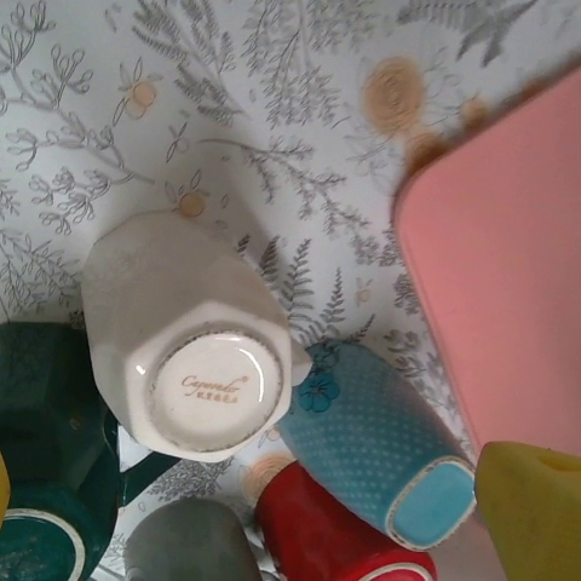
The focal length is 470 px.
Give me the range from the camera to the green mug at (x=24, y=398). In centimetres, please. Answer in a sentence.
The green mug at (x=24, y=398) sits about 17.9cm away.
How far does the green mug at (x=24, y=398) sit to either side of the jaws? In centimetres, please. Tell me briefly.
From here, 8.0cm to the left.
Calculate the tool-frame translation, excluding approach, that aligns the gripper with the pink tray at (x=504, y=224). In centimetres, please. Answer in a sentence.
It's 17.9cm to the right and 2.4cm down.
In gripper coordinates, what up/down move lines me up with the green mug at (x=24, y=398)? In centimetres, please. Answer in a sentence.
Go 4.3cm down.
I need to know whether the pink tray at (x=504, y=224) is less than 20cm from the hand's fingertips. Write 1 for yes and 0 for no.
0
